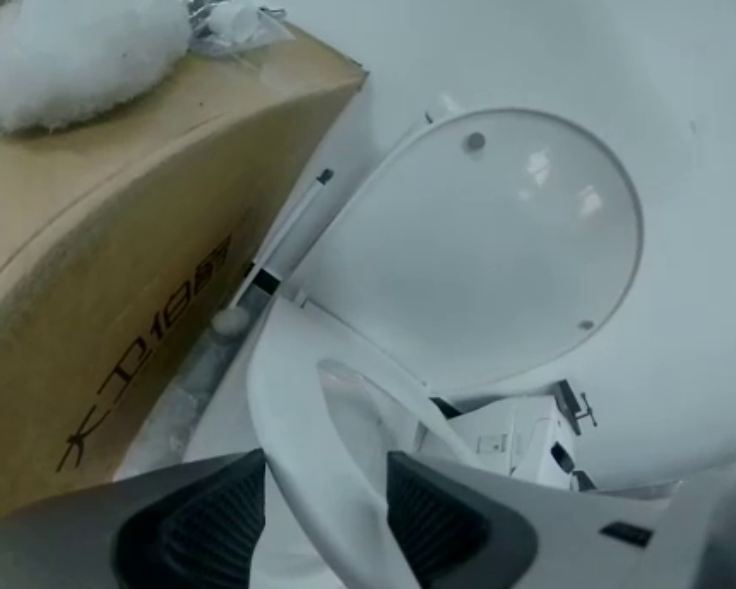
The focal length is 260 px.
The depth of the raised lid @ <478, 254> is 283 mm.
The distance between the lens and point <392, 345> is 412 mm.
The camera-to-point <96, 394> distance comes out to 145 mm.
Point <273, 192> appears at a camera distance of 386 mm.
